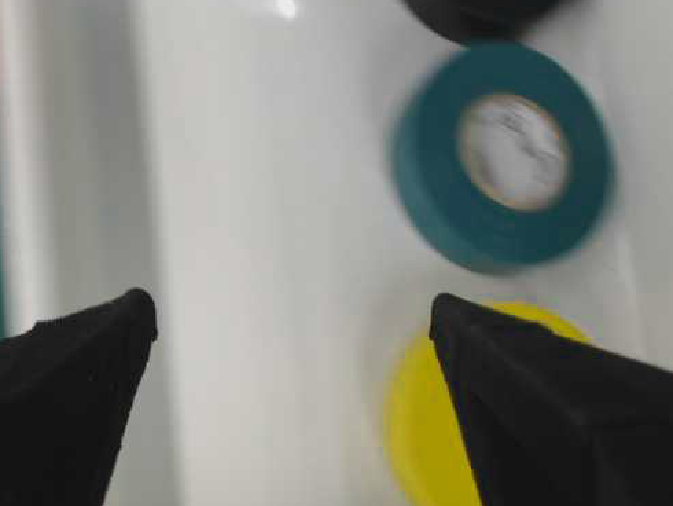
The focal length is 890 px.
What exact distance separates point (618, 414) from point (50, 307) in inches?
6.14

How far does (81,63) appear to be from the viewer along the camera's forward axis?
0.268 metres

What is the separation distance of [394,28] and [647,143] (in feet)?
0.312

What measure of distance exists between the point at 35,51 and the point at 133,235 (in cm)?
6.2

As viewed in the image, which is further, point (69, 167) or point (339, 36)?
point (339, 36)

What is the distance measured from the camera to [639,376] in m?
0.105

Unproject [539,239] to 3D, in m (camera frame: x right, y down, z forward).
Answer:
(0.064, -0.004, 0.286)

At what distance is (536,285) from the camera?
303 millimetres

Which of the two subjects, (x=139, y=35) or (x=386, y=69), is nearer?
(x=139, y=35)

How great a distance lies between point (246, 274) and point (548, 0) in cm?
14.0

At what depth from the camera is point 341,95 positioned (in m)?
0.295

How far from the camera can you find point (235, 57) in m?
0.287

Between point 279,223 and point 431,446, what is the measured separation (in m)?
0.082

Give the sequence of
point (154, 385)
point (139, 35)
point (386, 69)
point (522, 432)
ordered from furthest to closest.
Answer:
point (386, 69)
point (139, 35)
point (154, 385)
point (522, 432)

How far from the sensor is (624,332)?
310 millimetres

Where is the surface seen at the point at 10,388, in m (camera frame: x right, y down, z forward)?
(-0.037, 0.015, 0.099)

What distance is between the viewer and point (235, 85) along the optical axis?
0.934 ft

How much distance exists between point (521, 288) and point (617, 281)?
3.8 centimetres

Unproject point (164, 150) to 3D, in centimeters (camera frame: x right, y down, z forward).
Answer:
(-5.3, -3.1, 27.3)

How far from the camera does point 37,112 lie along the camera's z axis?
0.223m

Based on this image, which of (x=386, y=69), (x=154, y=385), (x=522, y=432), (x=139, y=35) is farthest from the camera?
(x=386, y=69)

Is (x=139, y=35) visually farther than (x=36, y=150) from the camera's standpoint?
Yes

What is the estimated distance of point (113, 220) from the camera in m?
0.264
